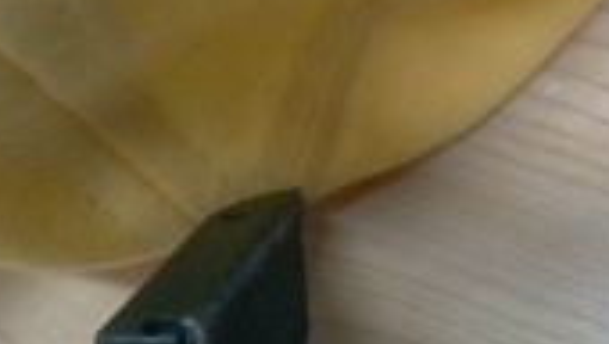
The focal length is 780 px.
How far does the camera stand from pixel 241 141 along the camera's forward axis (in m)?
0.088

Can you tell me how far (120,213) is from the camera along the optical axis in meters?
0.094

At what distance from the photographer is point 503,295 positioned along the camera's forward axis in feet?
0.354

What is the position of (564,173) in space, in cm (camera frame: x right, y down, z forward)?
(4.0, 0.0, 11.6)

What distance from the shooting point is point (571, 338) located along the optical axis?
102mm

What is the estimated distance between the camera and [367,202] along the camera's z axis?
120 millimetres

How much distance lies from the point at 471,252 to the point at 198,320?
0.187 feet

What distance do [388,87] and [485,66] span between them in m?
0.017

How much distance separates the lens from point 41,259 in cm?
9.4

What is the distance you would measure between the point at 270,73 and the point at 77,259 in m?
0.032

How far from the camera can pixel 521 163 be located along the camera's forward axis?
0.119 m

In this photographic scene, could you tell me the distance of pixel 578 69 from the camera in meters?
0.126

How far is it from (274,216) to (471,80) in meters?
0.041

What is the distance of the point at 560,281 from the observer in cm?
10.7

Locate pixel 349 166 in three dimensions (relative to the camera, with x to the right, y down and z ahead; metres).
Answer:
(0.007, -0.001, 0.111)

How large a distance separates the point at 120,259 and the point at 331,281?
0.034m

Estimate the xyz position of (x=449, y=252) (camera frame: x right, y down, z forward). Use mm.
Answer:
(21, 12, 113)
